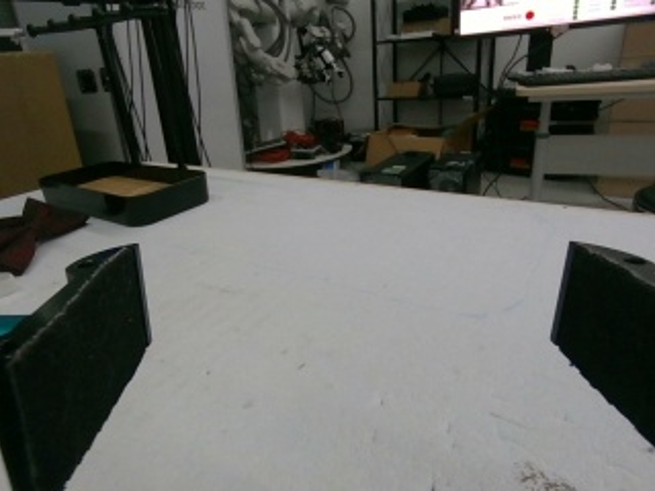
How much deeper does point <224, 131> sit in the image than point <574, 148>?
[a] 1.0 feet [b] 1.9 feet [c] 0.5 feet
[b]
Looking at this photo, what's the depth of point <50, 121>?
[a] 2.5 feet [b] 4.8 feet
[b]
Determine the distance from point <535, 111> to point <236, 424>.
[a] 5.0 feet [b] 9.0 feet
[b]
